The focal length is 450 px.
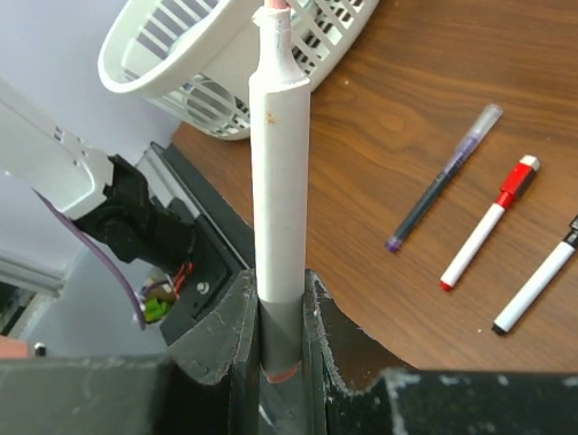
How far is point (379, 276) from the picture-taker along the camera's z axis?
0.372 meters

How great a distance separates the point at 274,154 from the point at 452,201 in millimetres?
293

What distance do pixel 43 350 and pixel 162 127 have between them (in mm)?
417

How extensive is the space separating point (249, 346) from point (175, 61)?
405 mm

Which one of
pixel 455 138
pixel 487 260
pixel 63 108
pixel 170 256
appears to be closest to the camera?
pixel 487 260

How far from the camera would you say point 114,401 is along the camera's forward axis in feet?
0.105

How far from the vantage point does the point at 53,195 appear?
42.5cm

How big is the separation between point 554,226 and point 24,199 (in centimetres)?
73.9

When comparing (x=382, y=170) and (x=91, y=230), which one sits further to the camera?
(x=91, y=230)

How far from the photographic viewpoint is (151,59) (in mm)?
681

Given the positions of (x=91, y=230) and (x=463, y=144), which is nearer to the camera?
(x=463, y=144)

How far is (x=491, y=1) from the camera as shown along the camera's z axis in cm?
41.6

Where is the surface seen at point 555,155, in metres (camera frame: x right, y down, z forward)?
(0.187, -0.043, 0.317)

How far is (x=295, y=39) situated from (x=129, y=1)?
1.037ft

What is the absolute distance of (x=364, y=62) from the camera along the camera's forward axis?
0.500m

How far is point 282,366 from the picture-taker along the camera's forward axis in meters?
0.124

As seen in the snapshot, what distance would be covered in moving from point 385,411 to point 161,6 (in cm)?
73.7

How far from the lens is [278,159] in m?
0.094

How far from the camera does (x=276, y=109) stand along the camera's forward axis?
88mm

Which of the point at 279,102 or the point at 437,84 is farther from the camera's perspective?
the point at 437,84

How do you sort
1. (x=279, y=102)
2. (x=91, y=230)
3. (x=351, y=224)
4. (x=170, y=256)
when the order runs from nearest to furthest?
(x=279, y=102) → (x=351, y=224) → (x=91, y=230) → (x=170, y=256)

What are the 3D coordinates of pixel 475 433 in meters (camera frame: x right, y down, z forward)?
(0.013, 0.015, 0.030)

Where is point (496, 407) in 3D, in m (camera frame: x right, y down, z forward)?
(0.015, 0.013, 0.031)
